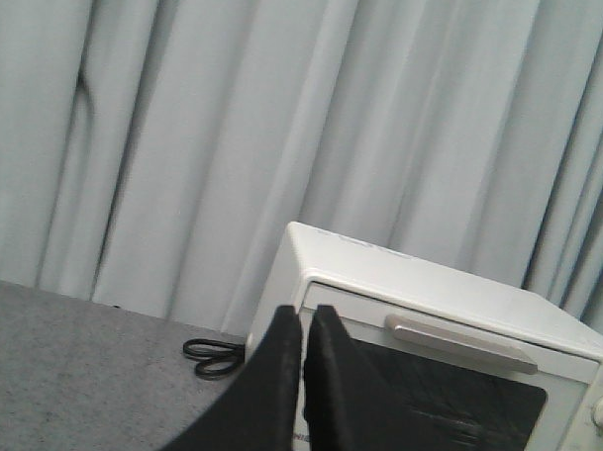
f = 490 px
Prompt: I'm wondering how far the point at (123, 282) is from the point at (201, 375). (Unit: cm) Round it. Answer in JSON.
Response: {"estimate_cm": 18}

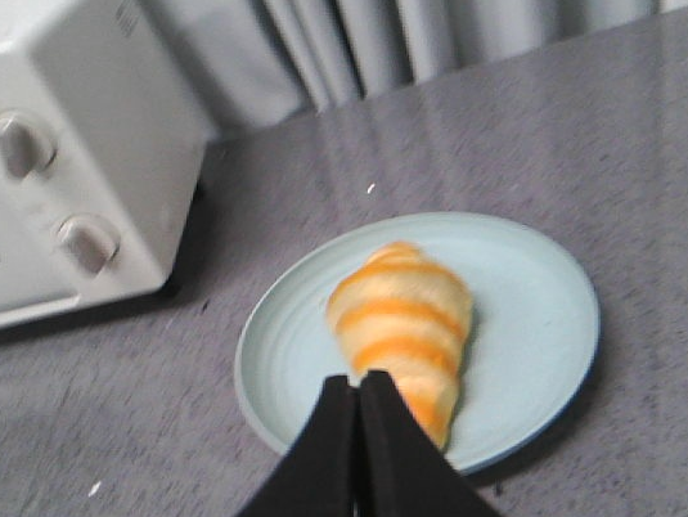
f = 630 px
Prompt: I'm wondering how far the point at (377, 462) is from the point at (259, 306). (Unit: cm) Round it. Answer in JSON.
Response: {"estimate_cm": 32}

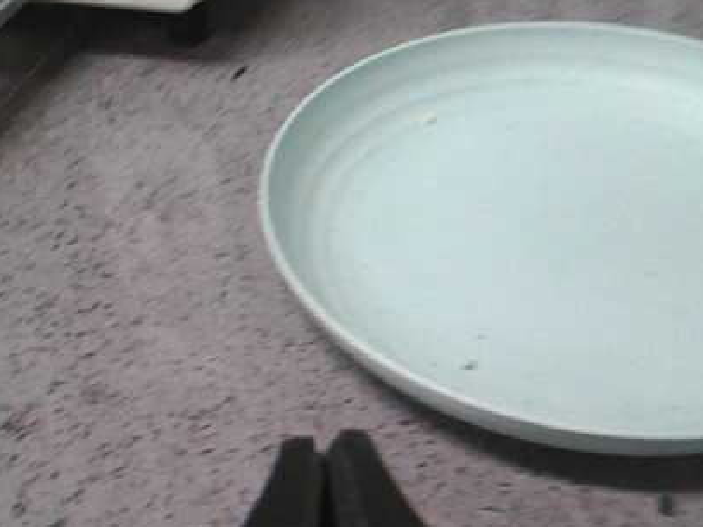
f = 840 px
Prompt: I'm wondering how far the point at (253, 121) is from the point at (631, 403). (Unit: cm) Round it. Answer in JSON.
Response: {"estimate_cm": 19}

